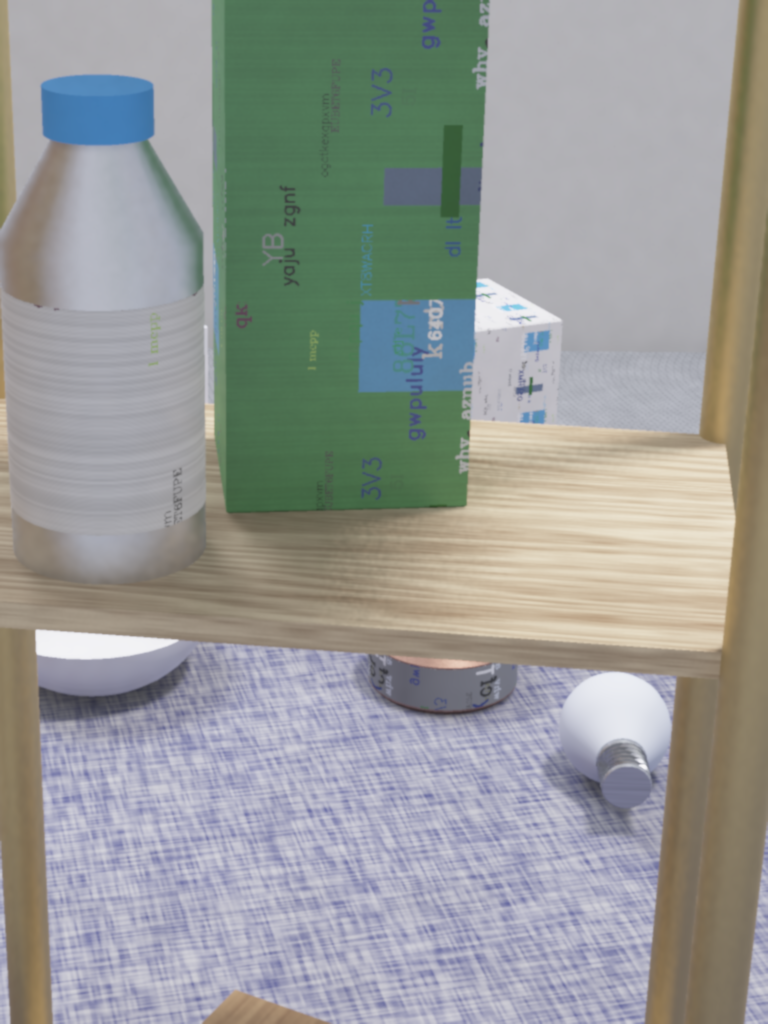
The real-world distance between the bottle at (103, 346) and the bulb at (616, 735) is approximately 53.7 cm.
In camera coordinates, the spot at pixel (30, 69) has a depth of 418.5 cm.
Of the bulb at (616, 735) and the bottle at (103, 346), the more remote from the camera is the bulb.
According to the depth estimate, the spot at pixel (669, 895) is 75.7 cm from the camera.
